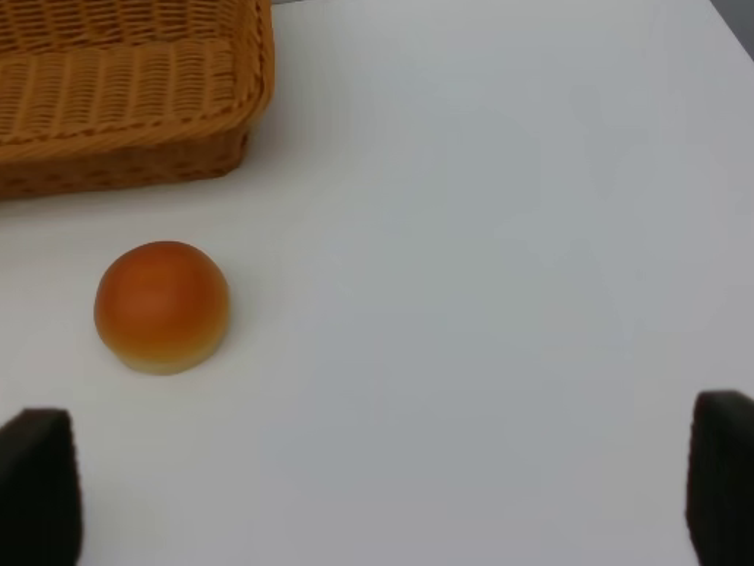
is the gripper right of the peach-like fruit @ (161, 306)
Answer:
Yes
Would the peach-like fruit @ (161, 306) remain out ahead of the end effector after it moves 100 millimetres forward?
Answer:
Yes
